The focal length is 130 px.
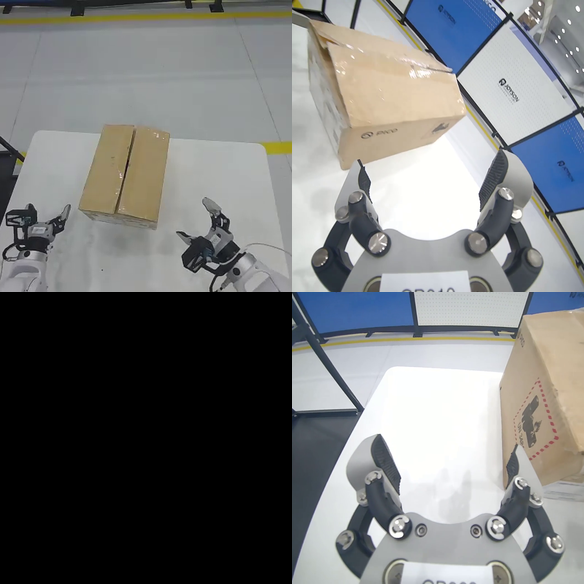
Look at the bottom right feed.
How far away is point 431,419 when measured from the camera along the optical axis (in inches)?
12.59

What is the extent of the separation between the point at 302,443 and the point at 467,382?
0.705 metres

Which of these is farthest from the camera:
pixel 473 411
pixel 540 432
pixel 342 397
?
pixel 342 397

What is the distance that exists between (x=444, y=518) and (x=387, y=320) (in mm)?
2364

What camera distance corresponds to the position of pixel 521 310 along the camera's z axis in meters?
1.574

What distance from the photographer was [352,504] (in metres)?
0.230

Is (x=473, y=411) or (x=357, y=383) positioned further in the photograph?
(x=357, y=383)

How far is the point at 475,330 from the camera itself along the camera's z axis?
73.26 inches

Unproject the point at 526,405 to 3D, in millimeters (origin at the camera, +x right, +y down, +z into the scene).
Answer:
(128, -47, 181)

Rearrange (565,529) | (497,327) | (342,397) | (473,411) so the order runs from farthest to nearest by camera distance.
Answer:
(497,327) > (342,397) > (473,411) > (565,529)

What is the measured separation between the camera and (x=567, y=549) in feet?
0.555

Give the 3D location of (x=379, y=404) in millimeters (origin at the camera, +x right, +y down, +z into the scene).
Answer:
(-152, -88, 354)

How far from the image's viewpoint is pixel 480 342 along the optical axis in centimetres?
178.0

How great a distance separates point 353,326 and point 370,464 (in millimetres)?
2529

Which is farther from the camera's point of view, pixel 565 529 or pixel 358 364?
pixel 358 364

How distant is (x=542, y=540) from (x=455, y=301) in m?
2.338

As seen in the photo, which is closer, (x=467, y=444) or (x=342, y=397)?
(x=467, y=444)

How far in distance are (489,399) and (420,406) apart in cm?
18.3

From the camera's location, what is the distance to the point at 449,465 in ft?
0.847

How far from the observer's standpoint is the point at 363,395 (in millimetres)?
1270

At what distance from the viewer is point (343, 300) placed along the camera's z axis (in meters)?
1.491

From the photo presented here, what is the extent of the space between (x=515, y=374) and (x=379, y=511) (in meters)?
0.293

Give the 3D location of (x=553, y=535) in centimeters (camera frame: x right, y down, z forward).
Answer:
(5.7, 4.9, 5.7)
